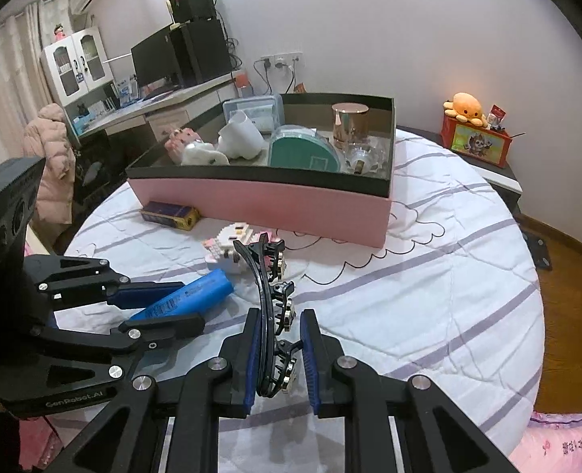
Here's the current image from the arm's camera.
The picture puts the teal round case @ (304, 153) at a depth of 0.220 m.
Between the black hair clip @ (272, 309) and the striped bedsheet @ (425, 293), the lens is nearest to the black hair clip.
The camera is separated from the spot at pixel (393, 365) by 0.118 m.
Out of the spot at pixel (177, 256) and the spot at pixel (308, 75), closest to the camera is the spot at pixel (177, 256).
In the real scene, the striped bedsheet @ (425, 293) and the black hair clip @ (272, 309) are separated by 0.107 m, point to point.
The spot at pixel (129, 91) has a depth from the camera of 1.557 m.
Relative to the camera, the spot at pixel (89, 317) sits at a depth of 0.163 m.
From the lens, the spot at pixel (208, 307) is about 0.151 m away.
